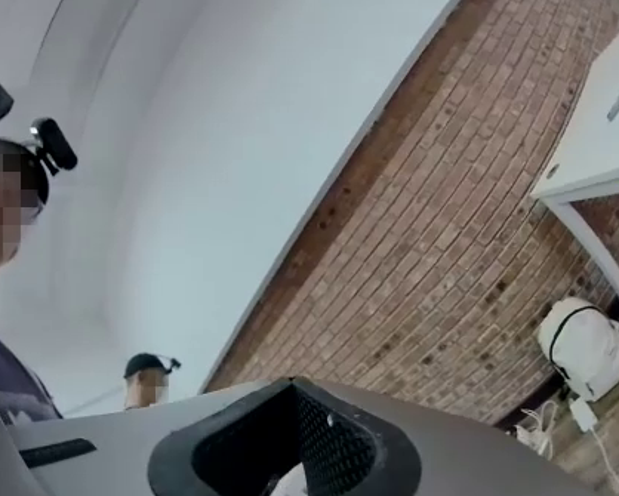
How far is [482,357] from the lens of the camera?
775 mm

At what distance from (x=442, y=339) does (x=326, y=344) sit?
539mm

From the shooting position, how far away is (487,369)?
2.498 ft

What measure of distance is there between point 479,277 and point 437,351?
1.173 ft

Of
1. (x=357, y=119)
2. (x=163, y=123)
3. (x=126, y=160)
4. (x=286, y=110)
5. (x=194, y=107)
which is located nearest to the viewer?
(x=357, y=119)

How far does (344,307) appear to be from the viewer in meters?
1.02

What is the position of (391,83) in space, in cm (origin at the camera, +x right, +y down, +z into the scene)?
(33.1, -65.1, 77.5)

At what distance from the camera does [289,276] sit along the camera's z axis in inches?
44.69

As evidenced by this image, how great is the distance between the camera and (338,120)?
2.805 feet

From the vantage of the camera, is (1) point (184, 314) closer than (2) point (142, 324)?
Yes

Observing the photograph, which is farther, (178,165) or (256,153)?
(178,165)

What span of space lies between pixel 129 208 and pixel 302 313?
1691mm

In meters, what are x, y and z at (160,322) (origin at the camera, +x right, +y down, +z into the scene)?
(-1.147, 0.559, 1.456)

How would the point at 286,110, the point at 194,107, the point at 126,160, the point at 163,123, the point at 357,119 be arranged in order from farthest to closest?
the point at 126,160
the point at 163,123
the point at 194,107
the point at 286,110
the point at 357,119

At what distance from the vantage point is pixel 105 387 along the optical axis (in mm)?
1602

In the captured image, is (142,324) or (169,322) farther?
(142,324)

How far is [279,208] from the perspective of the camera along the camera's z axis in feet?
3.22

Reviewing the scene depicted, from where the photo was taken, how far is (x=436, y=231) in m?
0.86

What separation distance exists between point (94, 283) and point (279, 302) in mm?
2341

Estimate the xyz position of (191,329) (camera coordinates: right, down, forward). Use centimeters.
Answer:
(-77.1, 52.9, 129.2)

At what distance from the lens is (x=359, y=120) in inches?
32.39

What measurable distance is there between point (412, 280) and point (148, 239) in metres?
1.73

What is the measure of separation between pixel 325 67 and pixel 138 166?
1.55 meters
